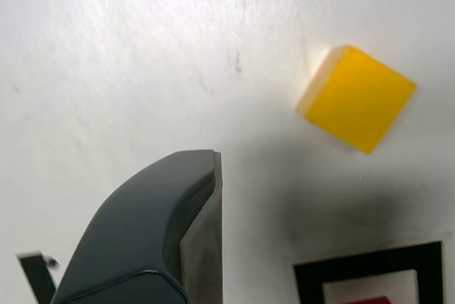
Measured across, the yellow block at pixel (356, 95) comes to 48 mm.
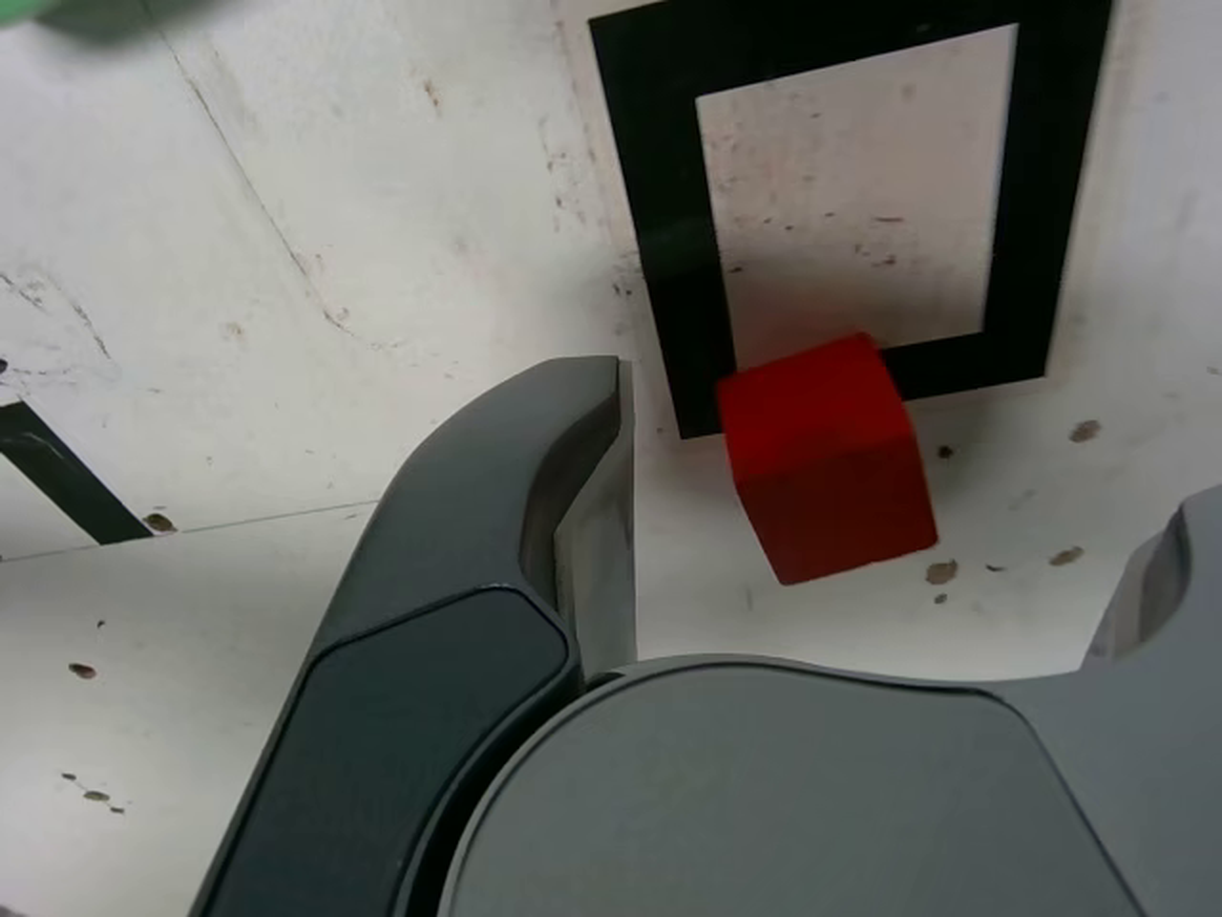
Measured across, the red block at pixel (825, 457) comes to 39 mm.
